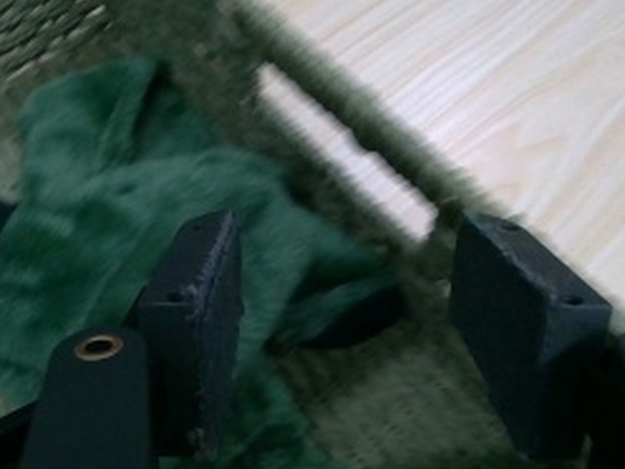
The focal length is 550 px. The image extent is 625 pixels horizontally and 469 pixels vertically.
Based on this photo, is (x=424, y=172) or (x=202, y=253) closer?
(x=202, y=253)

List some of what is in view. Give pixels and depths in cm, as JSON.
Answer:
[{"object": "cloth", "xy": [107, 192], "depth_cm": 19.1}]

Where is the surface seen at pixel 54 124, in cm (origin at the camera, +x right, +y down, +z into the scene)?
(-11.1, -4.7, 23.0)

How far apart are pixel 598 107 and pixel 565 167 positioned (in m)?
0.046

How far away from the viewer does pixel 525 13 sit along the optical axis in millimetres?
320

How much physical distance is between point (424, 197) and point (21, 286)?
14.8 cm

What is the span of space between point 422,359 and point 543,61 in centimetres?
18.5

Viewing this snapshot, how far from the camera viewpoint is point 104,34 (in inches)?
11.89

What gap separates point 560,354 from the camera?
0.074 metres

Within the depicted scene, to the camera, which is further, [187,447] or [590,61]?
[590,61]

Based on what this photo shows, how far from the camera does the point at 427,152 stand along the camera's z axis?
0.468 ft

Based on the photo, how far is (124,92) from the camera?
24.4 cm

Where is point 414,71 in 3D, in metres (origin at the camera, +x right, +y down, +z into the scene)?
(0.056, -0.090, 0.301)

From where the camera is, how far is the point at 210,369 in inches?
3.16

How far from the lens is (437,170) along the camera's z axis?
0.140 meters

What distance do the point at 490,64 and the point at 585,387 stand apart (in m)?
0.263

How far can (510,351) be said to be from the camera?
8.3cm

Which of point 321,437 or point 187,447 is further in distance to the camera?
point 321,437
